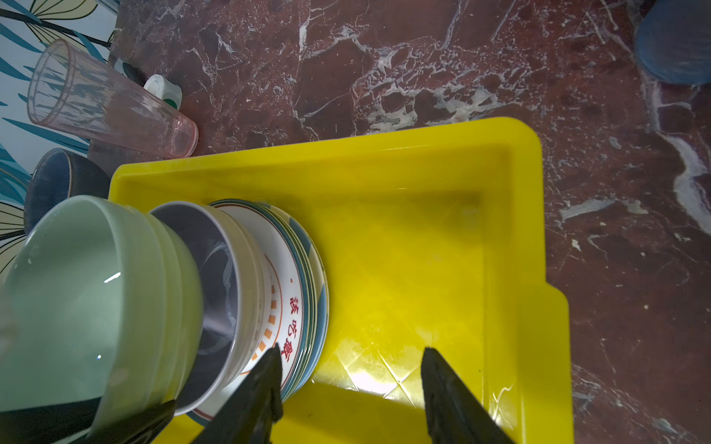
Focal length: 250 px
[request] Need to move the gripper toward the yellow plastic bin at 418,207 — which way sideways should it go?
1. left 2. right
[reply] 2. right
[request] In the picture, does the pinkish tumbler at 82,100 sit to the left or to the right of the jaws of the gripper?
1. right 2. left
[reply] 2. left
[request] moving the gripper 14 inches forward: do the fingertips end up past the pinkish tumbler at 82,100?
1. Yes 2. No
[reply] 1. Yes
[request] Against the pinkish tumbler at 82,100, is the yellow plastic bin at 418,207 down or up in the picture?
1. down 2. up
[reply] 1. down
